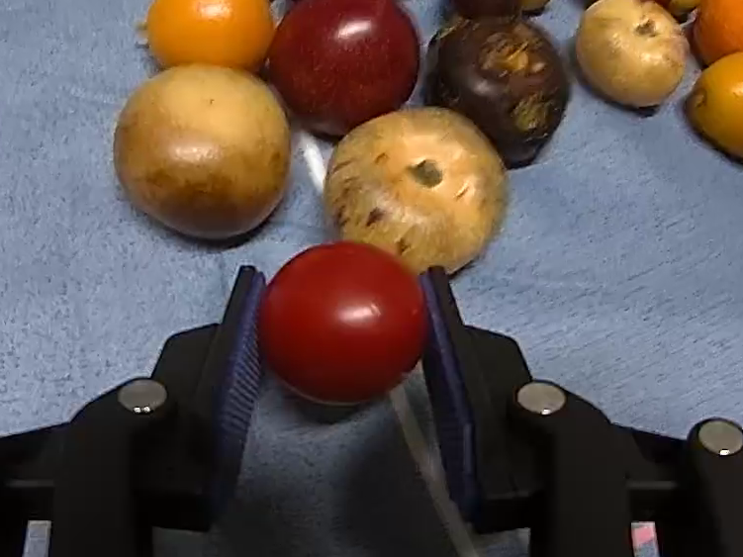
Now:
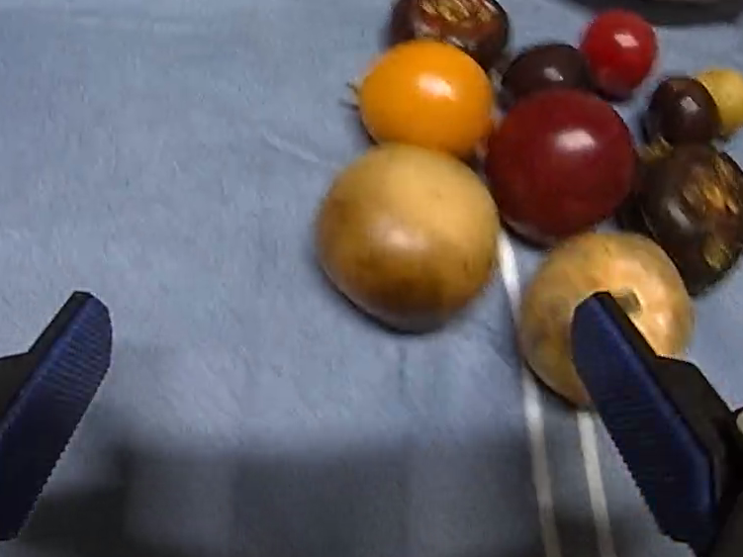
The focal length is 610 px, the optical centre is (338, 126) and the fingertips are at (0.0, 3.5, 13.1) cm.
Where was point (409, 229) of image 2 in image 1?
[188, 137]
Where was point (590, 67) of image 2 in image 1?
out of view
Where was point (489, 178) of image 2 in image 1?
[276, 82]
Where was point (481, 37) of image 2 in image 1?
out of view
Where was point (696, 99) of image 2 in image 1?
out of view
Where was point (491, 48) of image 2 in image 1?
out of view
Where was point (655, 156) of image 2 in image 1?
[448, 32]
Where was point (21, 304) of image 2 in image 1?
out of view
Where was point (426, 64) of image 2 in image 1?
out of view
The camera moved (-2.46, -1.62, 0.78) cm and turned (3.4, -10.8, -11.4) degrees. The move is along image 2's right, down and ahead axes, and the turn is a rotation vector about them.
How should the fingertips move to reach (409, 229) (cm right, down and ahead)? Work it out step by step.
In image 1: (188, 137)
Lens distortion: small
Corrected for the turn = (188, 137) rotated by (-3.4, 10.8, 11.4) degrees = (302, 154)
Shift in x = 302 - 409 = -107 px
Pixels from centre = 302 - 338 = -36 px
Depth = (focal length · move right - pixels from centre · move ahead) / shift = (610 · (-2.46) - (-36) · 0.78) / (-107) = (-1500.6 - (-28.08)) / (-107) = -1472.52 / (-107) = 13.8 cm
Right of the camera = (x - centre x) · depth / focal length = (409 - 338) · 13.8 / 610 = 1.6 cm
Down from the camera = (y - centre y) · depth / focal length = (229 - 126) · 13.8 / 610 = 2.3 cm
From the fingertips = (right, down, depth) - fingertips = (1.6, 2.3, 13.8) - (0.0, 3.5, 13.1) = (1.6, -1.2, 0.7) cm
Would the fingertips close on that exact spot? maybe
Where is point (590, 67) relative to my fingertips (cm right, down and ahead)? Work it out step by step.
In image 1: out of view, so can't triangulate
Depth by eye ≈ 19.7 cm
Right of the camera ≈ 8.7 cm
Down from the camera ≈ -2.0 cm
From the fingertips = (right, down, depth) - fingertips = (8.7, -2.0, 19.7) - (0.0, 3.5, 13.1) = (8.7, -5.5, 6.6) cm
Would the fingertips close on that exact spot? no
